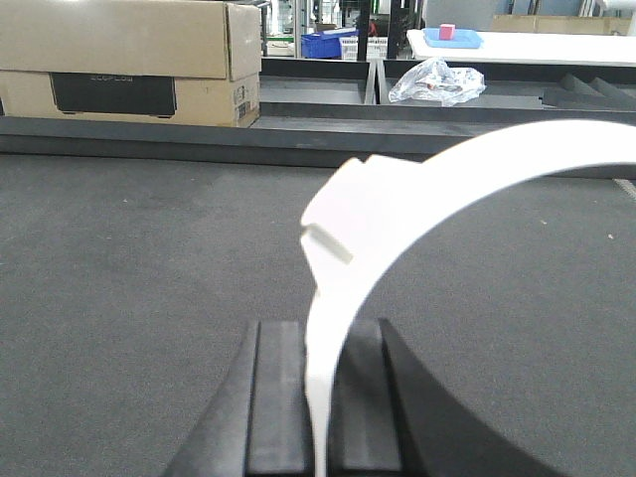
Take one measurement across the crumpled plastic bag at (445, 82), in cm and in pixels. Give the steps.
True span ≈ 27.8 cm
Edge pixels: (400, 79), (485, 85)
Apparent span = √((485 - 400)² + (85 - 79)²) = 85 px
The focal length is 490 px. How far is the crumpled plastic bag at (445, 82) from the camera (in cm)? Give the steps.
Distance = focal length · true span / apparent span = 490 · 27.8 / 85 = 160.3 cm
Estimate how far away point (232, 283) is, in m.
0.661
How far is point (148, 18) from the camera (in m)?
0.887
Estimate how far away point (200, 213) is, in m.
0.823
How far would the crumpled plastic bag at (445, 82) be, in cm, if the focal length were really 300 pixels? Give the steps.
Distance = focal length · true span / apparent span = 300 · 27.8 / 85 = 98.1 cm
